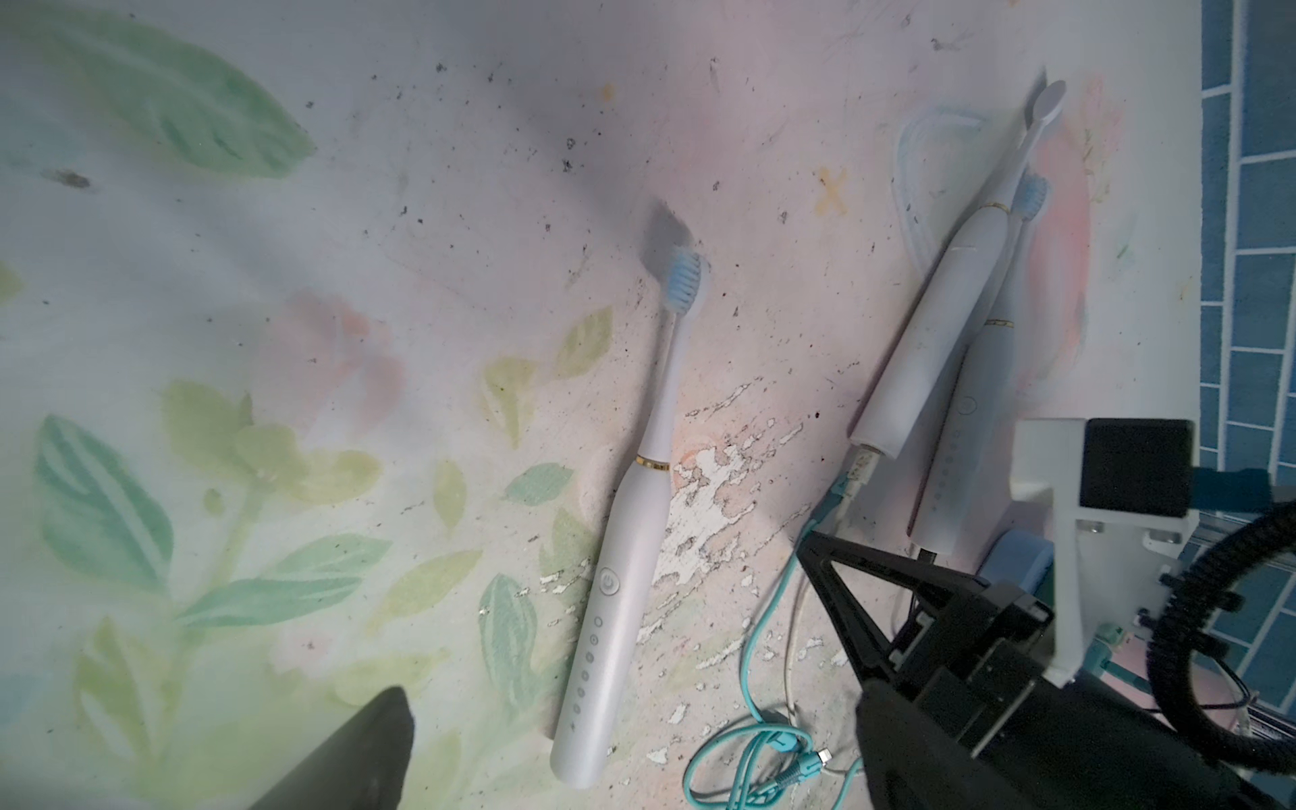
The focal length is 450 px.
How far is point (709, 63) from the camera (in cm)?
16.7
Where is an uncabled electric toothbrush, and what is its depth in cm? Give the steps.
Location: (641, 504)
Edges: (610, 513), (666, 527)
Apparent size = sqrt((666 - 610)**2 + (527 - 513)**2) = 58 px
True size ~ 2.3 cm
Distance from the camera = focal length * true size / apparent size = 450 * 2.3 / 58 = 17.8 cm
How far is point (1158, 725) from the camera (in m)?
0.148
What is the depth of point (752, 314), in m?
0.203
